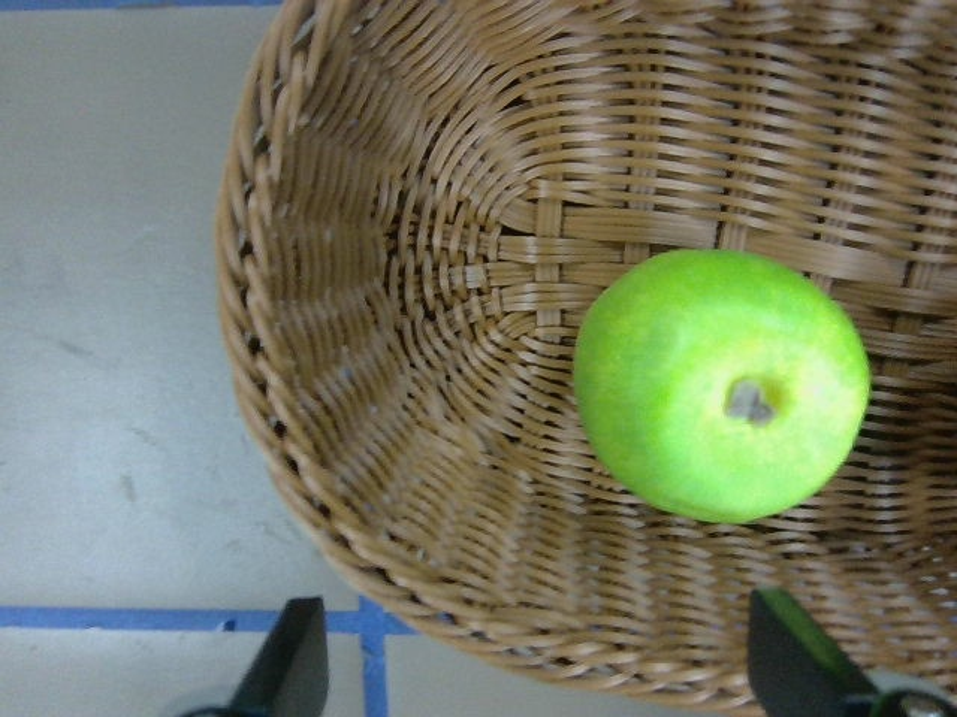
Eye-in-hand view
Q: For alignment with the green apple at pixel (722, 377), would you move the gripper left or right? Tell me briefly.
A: Right, judging by the image.
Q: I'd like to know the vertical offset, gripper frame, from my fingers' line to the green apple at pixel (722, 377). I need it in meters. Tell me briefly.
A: Looks like 0.051m up.
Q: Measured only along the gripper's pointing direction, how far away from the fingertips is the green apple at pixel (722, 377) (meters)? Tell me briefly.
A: Something like 0.023m.
